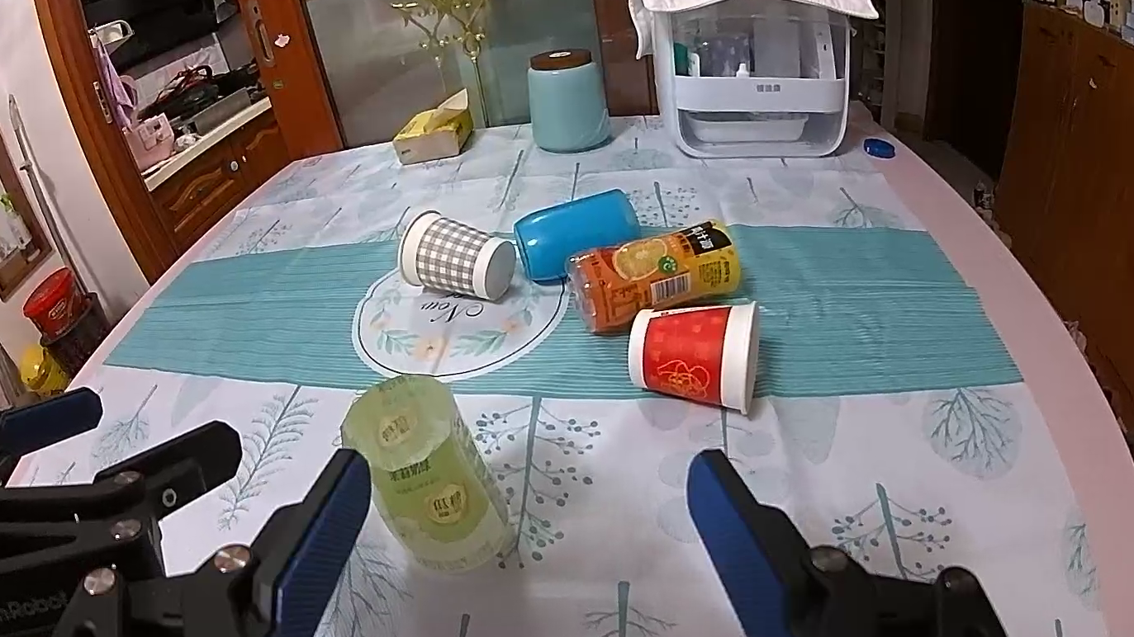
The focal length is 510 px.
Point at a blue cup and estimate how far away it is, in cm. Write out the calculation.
Position in the image: (577, 233)
Opposite edges: (519, 255), (636, 216)
Size in the image = √((636 - 519)² + (255 - 216)²) = 123 px
Actual size ≈ 10.5 cm
Depth = focal length × actual size / size in the image = 510 × 10.5 / 123 = 43.5 cm
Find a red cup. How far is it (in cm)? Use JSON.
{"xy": [693, 358], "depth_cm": 28.9}
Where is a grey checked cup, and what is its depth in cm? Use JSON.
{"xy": [455, 255], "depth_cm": 41.6}
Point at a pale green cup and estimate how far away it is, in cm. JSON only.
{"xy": [433, 482], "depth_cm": 20.4}
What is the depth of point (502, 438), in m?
0.329
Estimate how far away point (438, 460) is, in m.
0.201
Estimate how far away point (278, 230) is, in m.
0.664
